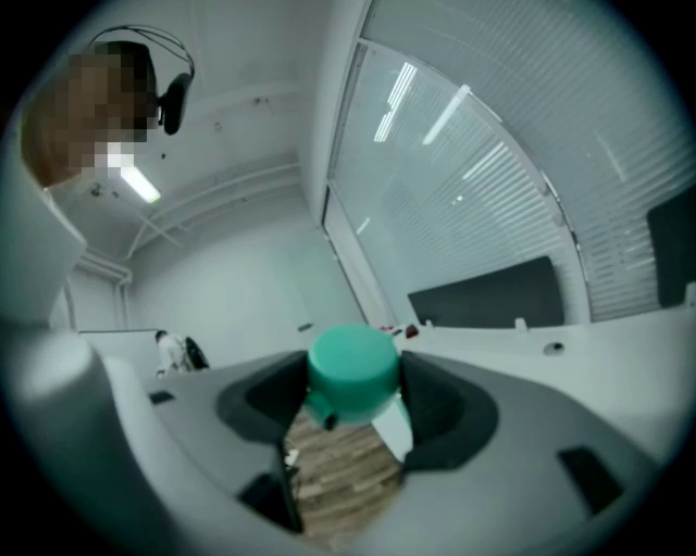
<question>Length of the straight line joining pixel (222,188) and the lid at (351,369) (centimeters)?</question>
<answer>341.6 cm.</answer>
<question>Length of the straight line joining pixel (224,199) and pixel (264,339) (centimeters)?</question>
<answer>239.0 cm.</answer>
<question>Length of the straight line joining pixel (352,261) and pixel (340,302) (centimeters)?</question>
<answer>78.5 cm.</answer>
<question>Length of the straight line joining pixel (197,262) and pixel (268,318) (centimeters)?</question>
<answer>161.9 cm.</answer>
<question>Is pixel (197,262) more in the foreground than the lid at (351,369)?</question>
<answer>No.</answer>
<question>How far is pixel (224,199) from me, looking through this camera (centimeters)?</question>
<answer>223.5 cm.</answer>
